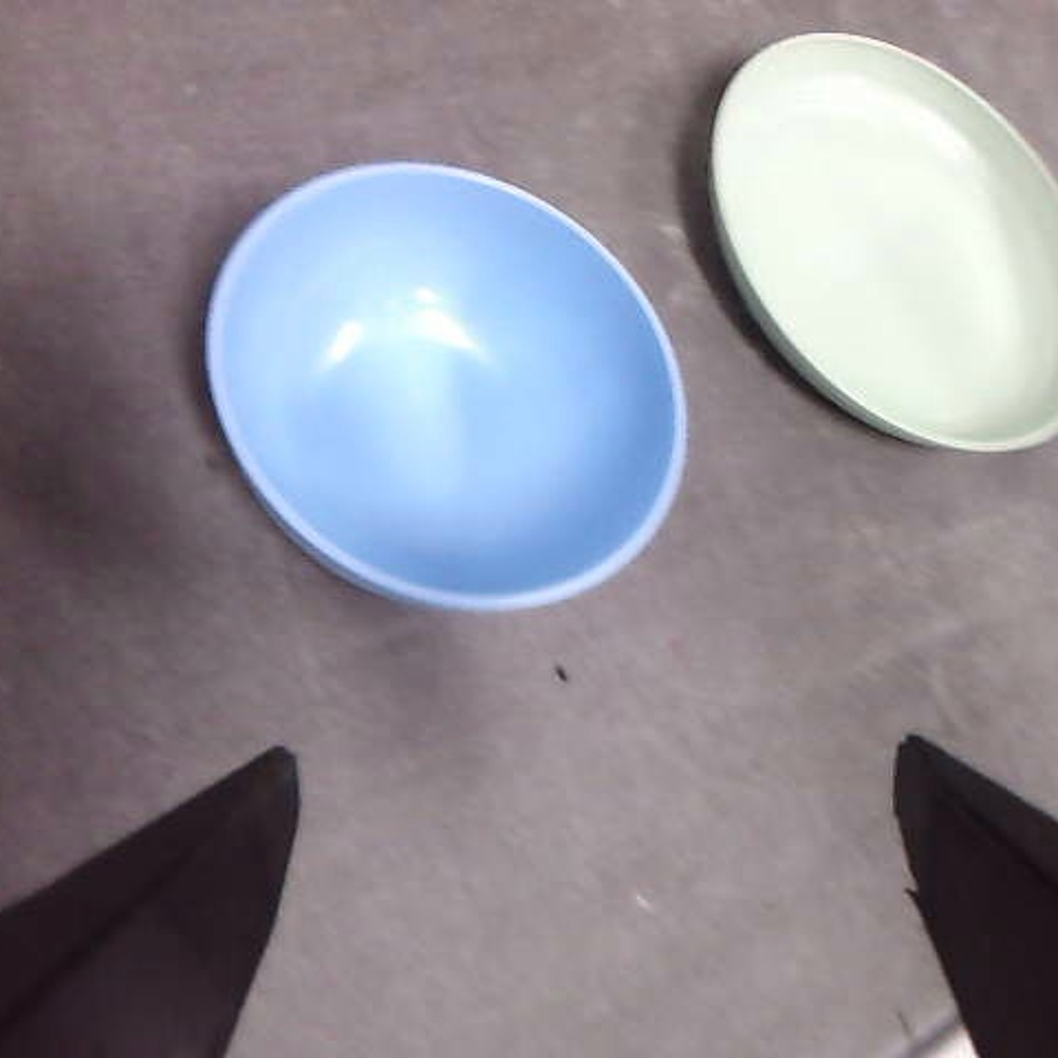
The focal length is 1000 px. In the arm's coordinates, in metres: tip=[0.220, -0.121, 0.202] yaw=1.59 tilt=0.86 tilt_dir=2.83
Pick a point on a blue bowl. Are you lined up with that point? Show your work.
Blue bowl: pixel (448, 386)
Spot straight below the gripper: (371, 904)
Offset right in the picture ≈ 0.007 m
Offset up in the picture ≈ 0.159 m
Picture right, in the arm's axes = (cos(yaw), sin(yaw)) = (cos(1.59), sin(1.59)) = (-0.019, 1.000)
Picture up, in the arm's axes = (-sin(yaw), cos(yaw)) = (-1.000, -0.019)
Move = offset right × picture right + offset up × picture up = 0.007 × (-0.019, 1.000) + 0.159 × (-1.000, -0.019) = (-0.159, 0.004) m
Goal = tip + move = (0.220, -0.121) + (-0.159, 0.004) = (0.061, -0.117) m
Distance to move = √((-0.159)² + 0.004²) = 0.159 m
Lined up (within 0.02 m)? 0.159 ≥ 0.02, so no
